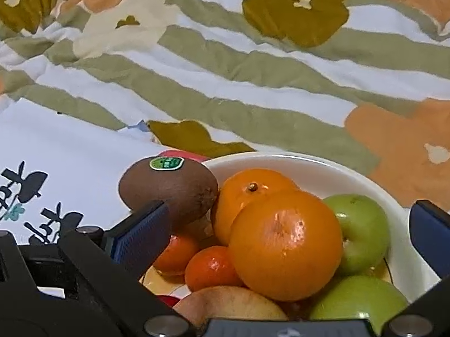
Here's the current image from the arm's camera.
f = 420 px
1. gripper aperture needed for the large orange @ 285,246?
5.8 centimeters.
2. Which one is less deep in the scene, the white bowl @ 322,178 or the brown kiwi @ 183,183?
The brown kiwi.
